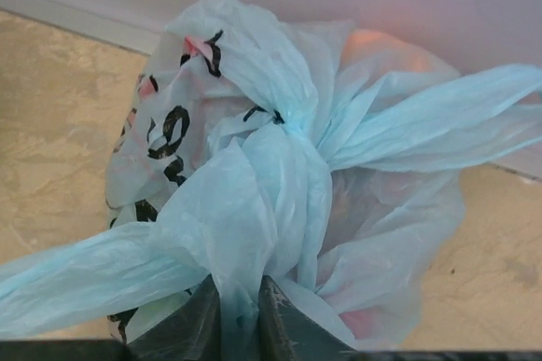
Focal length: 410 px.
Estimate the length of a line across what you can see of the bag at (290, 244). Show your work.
True size ~ 18.9 cm
Edges: (130, 115), (403, 336)
Apparent size = sqrt((403 - 130)**2 + (336 - 115)**2) = 351 px
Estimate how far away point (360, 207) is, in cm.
21.6
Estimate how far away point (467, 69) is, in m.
0.266
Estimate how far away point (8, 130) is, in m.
0.292
